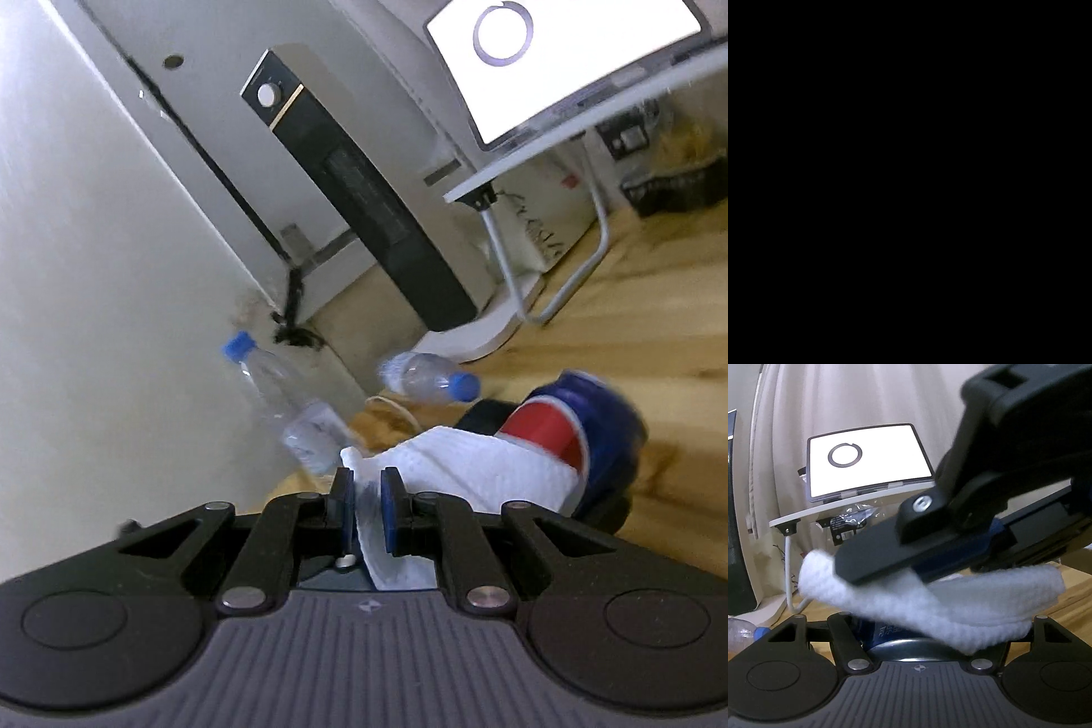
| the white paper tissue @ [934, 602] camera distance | 6.9 cm |
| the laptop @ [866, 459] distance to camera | 37.8 cm |
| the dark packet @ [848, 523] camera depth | 67.6 cm |
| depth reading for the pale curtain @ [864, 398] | 64.0 cm |
